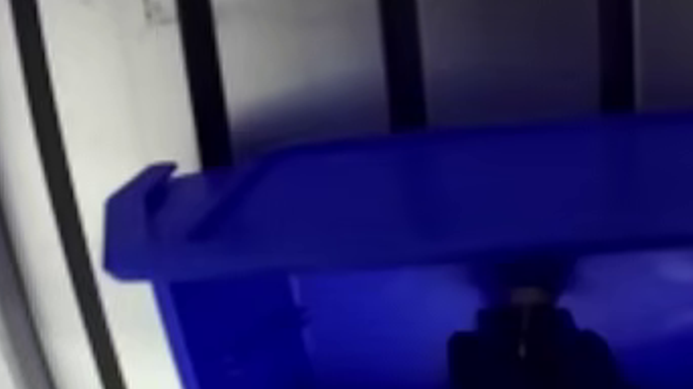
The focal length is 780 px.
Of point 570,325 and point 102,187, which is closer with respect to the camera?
point 570,325

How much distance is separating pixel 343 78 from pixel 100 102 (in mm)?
66

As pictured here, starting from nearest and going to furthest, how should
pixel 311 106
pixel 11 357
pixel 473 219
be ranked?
pixel 473 219 → pixel 311 106 → pixel 11 357

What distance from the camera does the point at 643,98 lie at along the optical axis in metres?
0.17

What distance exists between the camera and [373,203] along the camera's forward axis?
5.50 inches

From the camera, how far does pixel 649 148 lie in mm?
148

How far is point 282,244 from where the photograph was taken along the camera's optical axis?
125 millimetres

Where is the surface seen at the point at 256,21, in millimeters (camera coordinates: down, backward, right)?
(-42, -183, -22)

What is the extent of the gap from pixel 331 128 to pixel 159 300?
0.190 feet

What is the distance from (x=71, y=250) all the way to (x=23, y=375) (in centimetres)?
4.7

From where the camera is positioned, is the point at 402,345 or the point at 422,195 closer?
the point at 422,195

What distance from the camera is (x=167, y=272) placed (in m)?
0.13

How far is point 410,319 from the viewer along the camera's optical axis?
0.658 feet

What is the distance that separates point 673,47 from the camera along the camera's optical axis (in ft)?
0.55

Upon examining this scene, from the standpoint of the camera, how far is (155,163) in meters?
0.20

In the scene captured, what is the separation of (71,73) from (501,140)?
4.44 inches

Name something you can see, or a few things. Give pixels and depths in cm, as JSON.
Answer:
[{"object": "small pale bolt", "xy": [527, 304], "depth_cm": 17.9}]

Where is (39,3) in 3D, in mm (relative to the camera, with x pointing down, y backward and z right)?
(-52, -192, -82)
